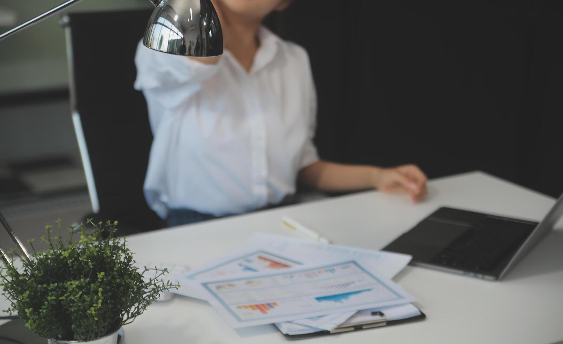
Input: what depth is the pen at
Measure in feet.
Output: 4.5ft
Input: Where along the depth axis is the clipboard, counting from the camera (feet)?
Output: 3.6ft
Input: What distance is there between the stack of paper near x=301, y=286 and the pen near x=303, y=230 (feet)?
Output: 0.6ft
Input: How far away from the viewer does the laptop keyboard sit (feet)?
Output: 4.3ft
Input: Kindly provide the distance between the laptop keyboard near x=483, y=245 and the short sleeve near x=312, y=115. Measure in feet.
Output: 1.9ft
